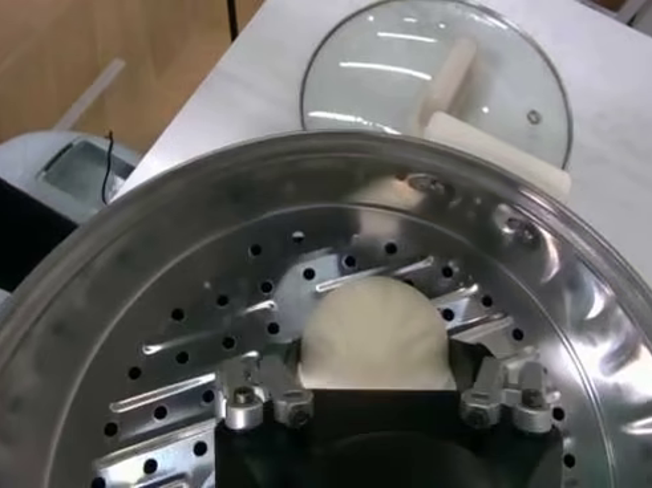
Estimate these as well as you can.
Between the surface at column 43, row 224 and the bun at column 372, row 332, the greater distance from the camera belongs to the surface at column 43, row 224.
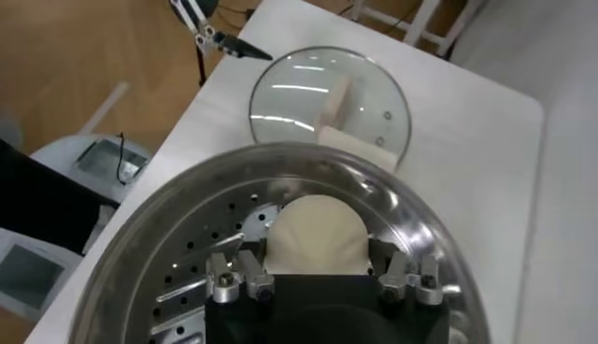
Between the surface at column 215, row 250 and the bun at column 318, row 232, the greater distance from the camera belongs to the surface at column 215, row 250.
